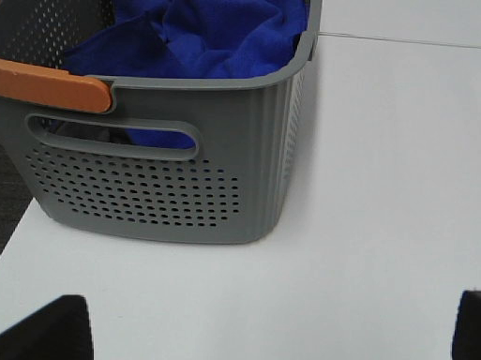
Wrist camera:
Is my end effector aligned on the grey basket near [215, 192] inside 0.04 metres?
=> nope
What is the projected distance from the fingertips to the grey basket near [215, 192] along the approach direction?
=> 0.25 metres
